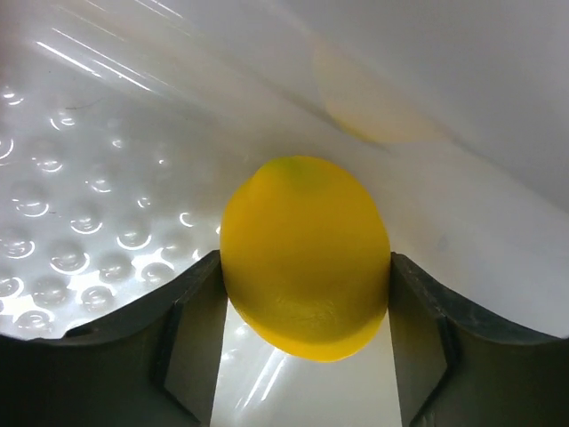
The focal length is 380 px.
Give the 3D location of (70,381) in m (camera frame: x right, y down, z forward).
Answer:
(-0.029, 0.023, 0.054)

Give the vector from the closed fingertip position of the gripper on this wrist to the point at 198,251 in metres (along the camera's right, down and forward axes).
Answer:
(-0.045, -0.002, 0.022)

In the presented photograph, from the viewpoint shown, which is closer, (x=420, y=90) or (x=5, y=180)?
(x=5, y=180)

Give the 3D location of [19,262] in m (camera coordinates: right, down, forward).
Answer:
(-0.101, 0.019, 0.152)

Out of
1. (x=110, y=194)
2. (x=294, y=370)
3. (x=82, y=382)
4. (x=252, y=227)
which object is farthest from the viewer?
(x=294, y=370)

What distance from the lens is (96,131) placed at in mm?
138

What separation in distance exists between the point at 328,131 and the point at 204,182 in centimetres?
5.6

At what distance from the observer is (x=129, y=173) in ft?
0.485

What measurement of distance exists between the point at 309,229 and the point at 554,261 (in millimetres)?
185

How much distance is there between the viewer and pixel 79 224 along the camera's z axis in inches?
5.97

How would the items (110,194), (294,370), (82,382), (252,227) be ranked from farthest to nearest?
1. (294,370)
2. (110,194)
3. (252,227)
4. (82,382)

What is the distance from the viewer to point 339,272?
12.3 cm

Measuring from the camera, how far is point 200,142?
0.149m

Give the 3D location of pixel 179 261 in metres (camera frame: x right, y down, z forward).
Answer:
(-0.045, 0.021, 0.171)

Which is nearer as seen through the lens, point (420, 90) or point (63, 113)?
point (63, 113)

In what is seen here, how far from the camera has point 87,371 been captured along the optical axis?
0.057 metres

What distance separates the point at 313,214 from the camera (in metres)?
0.126

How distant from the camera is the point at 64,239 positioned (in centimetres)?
15.3

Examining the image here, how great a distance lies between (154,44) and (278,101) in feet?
0.155

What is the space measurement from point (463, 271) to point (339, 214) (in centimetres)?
12.2

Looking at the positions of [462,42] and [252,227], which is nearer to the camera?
[252,227]

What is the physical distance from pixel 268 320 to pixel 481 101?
0.136 m

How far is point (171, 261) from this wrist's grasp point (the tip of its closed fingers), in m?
0.060

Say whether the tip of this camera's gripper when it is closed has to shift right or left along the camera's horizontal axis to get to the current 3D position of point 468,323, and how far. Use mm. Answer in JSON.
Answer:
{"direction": "right", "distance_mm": 31}

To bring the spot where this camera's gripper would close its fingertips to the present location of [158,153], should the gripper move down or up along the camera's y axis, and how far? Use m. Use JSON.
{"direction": "up", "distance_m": 0.041}

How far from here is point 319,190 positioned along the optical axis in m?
0.130

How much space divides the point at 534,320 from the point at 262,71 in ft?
0.749
